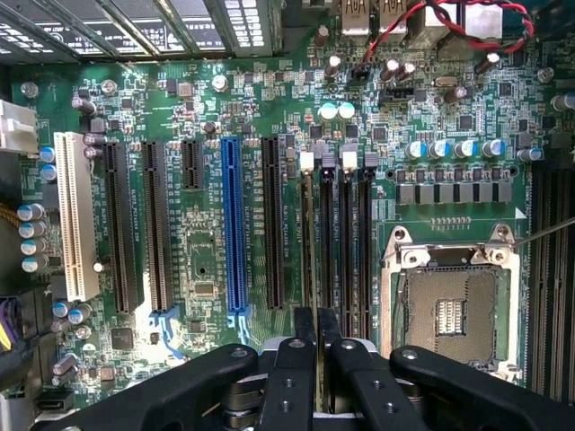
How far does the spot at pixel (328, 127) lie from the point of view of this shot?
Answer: 0.189m
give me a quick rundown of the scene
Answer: A green computer motherboard fills most of the view, with expansion slots on the left and middle and memory slots on both sides of a CPU socket on the right. Black gripper fingers reach in from the bottom, and a twisted red and black wire runs across the top right.
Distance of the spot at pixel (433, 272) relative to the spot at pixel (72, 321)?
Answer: 0.198m
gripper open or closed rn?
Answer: Closed, or very nearly
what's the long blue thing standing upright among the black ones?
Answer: An expansion card slot
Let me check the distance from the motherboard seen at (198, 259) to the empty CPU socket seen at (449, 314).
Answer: 0.143m
